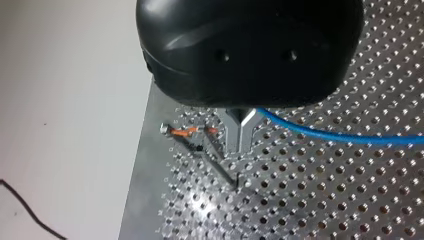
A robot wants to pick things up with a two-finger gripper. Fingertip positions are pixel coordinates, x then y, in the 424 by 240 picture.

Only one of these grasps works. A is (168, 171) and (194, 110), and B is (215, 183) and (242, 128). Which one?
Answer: A

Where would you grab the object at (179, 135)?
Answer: [[168, 156], [213, 116]]

